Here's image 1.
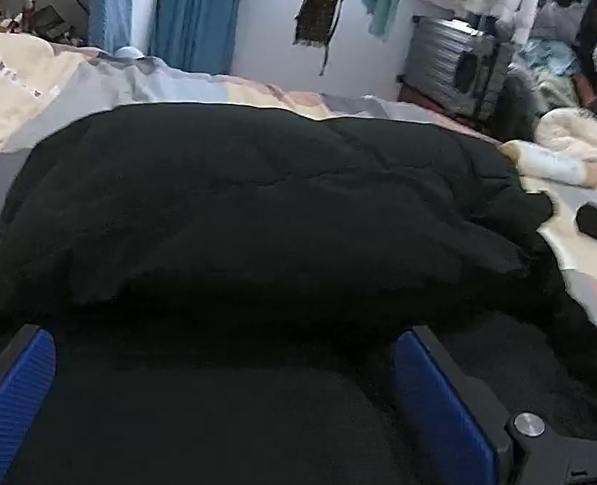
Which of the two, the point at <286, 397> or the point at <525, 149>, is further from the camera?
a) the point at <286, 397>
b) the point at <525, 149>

b) the point at <525, 149>

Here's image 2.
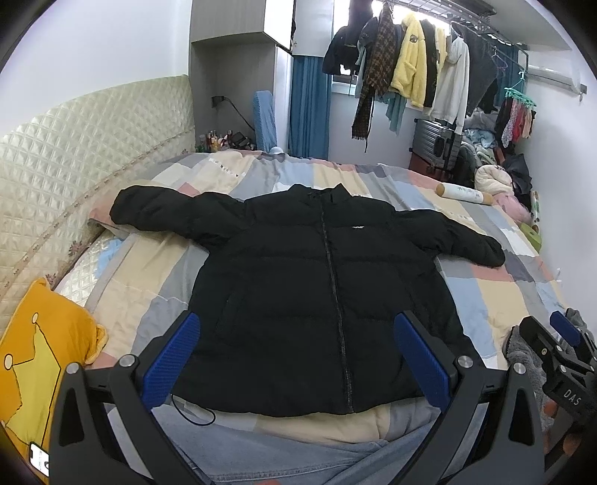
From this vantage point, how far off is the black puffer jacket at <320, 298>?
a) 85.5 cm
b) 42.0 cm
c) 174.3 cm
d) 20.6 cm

b) 42.0 cm

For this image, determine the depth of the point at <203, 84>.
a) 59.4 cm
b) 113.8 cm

b) 113.8 cm

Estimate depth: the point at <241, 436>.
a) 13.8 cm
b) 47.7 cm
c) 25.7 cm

c) 25.7 cm

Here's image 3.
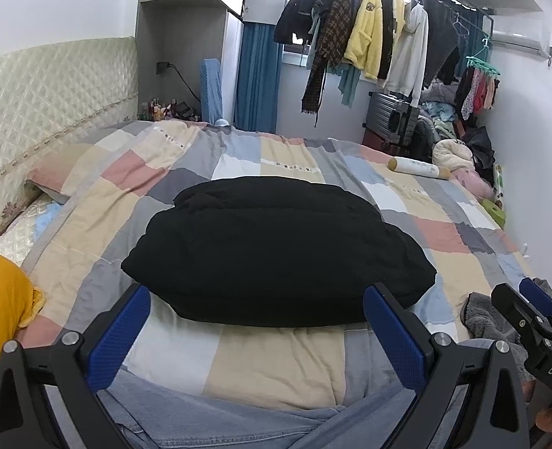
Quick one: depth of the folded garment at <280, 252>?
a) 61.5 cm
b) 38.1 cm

b) 38.1 cm

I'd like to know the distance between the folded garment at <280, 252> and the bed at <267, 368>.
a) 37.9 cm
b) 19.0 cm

b) 19.0 cm

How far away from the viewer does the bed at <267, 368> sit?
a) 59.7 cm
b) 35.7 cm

b) 35.7 cm

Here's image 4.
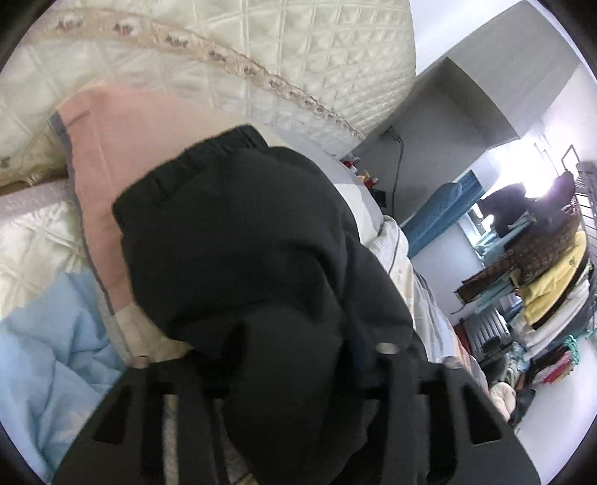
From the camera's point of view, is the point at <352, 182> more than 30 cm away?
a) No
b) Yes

b) Yes

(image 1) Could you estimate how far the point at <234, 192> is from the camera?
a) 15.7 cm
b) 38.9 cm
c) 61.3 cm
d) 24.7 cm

d) 24.7 cm

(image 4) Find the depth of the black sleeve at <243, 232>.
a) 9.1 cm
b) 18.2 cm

a) 9.1 cm

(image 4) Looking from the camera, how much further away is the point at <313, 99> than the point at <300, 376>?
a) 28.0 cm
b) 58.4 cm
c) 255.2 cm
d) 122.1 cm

a) 28.0 cm

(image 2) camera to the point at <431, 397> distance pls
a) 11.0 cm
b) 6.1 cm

b) 6.1 cm

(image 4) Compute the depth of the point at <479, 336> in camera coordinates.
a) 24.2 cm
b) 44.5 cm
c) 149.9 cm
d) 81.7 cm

c) 149.9 cm

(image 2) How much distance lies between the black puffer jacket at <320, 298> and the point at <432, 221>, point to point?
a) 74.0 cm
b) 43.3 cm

b) 43.3 cm

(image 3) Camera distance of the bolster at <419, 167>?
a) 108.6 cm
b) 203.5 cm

a) 108.6 cm

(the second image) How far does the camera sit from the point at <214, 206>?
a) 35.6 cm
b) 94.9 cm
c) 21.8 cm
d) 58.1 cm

d) 58.1 cm

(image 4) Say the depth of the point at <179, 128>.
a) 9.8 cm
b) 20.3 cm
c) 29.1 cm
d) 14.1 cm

d) 14.1 cm

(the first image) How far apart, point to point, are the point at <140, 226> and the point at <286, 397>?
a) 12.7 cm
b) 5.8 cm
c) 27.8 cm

a) 12.7 cm

